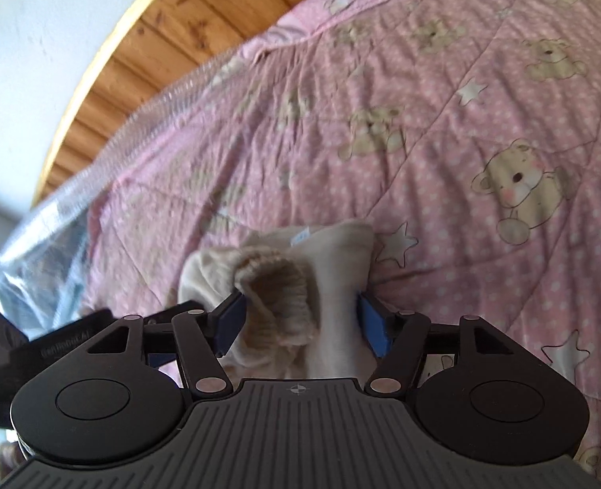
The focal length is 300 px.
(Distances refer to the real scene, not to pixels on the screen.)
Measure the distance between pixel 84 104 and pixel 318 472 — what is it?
2.184 ft

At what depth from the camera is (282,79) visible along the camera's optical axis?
0.335 meters

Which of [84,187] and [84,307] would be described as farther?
[84,307]

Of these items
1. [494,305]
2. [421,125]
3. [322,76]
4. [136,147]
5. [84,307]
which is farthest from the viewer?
[84,307]

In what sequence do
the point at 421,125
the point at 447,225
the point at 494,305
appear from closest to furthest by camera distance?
the point at 494,305 → the point at 447,225 → the point at 421,125

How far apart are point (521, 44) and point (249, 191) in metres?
0.292

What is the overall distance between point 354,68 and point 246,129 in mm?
142

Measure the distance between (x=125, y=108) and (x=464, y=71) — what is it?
568mm

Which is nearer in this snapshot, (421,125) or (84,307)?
(421,125)

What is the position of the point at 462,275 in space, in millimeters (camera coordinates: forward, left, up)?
(142, -86, -17)

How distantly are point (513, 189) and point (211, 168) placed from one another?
33.0 centimetres

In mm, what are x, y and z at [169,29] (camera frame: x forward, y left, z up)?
(346, 211, 340)

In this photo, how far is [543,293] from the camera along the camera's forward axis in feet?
0.359

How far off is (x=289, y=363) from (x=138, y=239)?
1.295ft

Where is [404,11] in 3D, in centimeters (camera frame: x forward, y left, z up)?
(24.7, -12.0, 26.8)

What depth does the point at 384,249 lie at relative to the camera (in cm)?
17.7

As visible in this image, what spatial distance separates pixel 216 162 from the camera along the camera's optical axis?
35.2 cm

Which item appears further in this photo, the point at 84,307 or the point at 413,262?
the point at 84,307

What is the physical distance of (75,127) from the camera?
0.466 metres

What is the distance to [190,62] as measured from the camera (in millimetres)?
408

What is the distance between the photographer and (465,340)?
7.2 centimetres

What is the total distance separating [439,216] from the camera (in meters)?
0.161

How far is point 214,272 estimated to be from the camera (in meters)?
0.146
